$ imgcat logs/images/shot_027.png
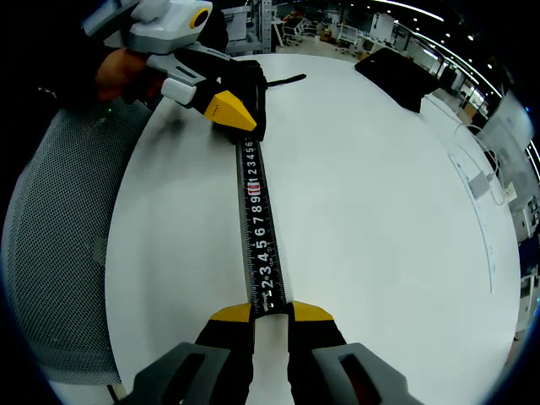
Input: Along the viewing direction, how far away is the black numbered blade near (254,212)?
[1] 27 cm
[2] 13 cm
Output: [2] 13 cm
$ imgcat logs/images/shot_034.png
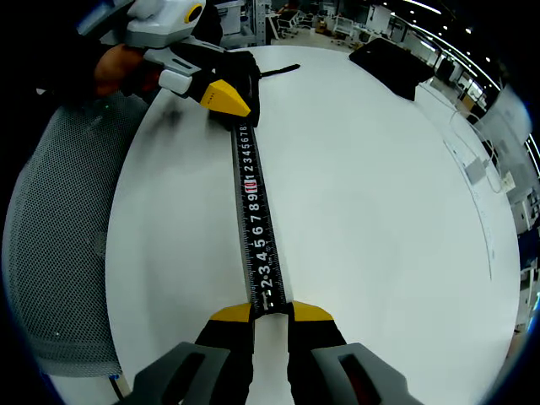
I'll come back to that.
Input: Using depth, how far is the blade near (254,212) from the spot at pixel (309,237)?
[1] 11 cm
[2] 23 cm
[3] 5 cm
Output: [3] 5 cm
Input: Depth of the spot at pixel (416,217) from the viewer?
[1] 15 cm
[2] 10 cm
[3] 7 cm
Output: [1] 15 cm
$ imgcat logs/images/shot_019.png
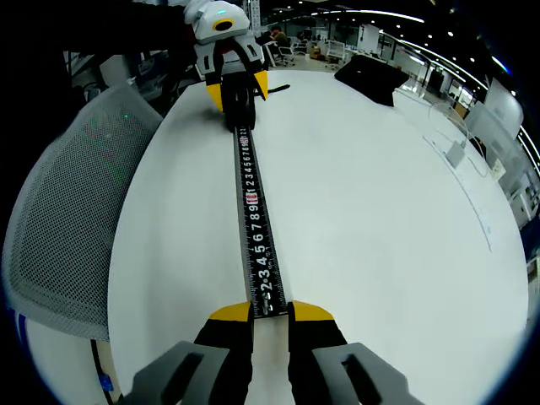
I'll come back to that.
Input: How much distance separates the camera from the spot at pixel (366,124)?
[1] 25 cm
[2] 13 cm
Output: [1] 25 cm
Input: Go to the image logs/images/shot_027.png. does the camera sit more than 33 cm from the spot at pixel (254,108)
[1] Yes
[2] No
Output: [2] No
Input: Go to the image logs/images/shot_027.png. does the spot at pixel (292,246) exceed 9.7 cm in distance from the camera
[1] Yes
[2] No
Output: [1] Yes
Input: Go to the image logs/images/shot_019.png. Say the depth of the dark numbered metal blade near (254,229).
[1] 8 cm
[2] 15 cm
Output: [2] 15 cm
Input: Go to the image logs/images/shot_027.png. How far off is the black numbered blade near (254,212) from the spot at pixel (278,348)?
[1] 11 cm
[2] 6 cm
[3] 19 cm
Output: [1] 11 cm
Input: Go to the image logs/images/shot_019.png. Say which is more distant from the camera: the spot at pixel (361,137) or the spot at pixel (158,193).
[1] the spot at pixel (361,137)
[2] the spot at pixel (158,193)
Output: [1] the spot at pixel (361,137)
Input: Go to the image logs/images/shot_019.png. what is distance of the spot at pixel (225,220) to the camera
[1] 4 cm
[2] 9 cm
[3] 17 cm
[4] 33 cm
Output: [3] 17 cm
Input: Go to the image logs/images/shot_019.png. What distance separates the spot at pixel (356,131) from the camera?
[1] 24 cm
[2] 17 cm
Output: [1] 24 cm
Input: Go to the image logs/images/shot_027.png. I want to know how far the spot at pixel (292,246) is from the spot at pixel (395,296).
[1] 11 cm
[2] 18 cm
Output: [1] 11 cm
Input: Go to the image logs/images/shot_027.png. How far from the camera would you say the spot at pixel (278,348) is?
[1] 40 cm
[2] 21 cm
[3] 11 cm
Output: [3] 11 cm
